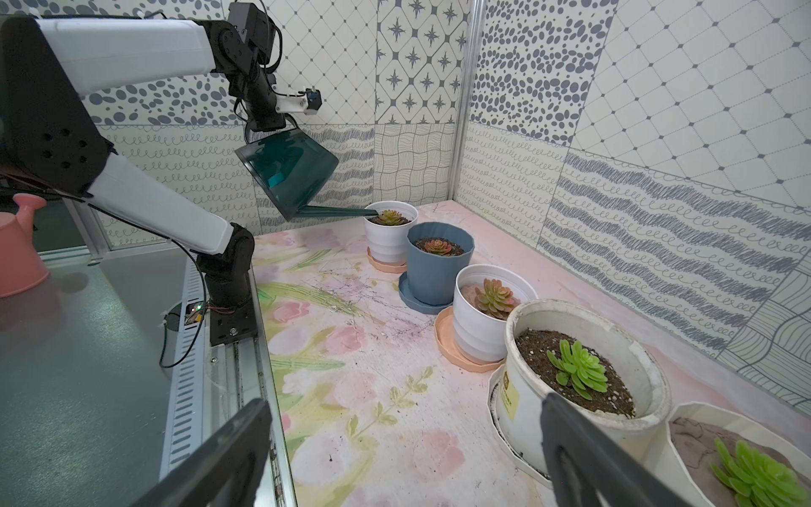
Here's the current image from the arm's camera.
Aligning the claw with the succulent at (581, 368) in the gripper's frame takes 21 centimeters right and 17 centimeters down.
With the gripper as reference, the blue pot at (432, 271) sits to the right.
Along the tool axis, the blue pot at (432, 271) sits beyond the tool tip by 39 centimeters.
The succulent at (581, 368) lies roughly 32 centimeters from the fingertips.
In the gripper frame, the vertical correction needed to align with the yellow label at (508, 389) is 22 centimeters down.
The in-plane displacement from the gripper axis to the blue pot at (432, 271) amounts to 5 centimeters right and 19 centimeters down.
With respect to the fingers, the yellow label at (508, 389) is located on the right.
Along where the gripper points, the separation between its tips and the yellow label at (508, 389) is 19 centimeters.
